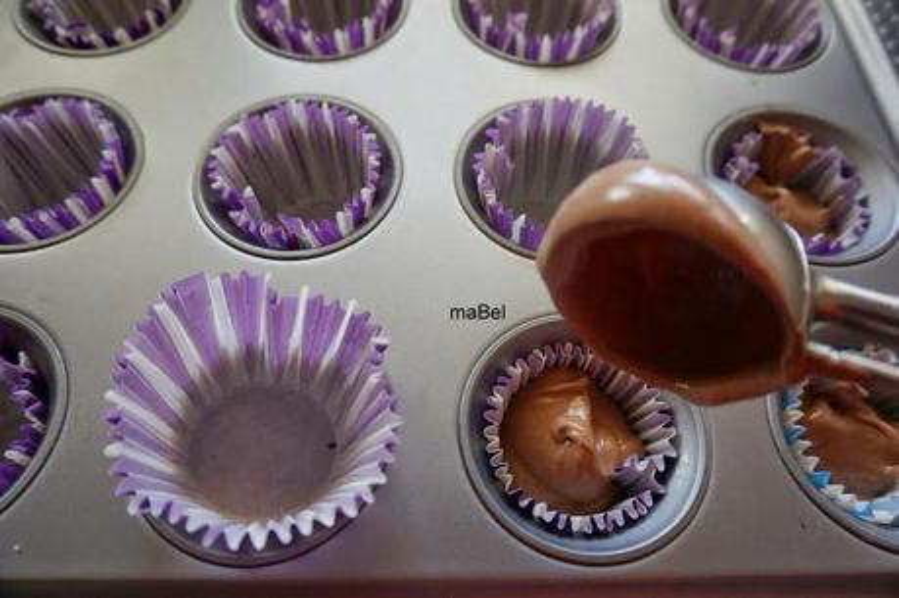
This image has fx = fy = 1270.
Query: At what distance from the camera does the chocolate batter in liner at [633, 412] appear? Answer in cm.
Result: 33.5 centimeters
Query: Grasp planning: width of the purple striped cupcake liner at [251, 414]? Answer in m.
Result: 0.073 meters
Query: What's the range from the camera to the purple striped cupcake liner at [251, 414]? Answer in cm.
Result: 33.7 centimeters
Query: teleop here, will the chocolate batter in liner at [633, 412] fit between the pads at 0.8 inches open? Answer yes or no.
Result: no
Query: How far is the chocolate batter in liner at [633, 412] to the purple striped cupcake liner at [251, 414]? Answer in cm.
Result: 10.1 centimeters
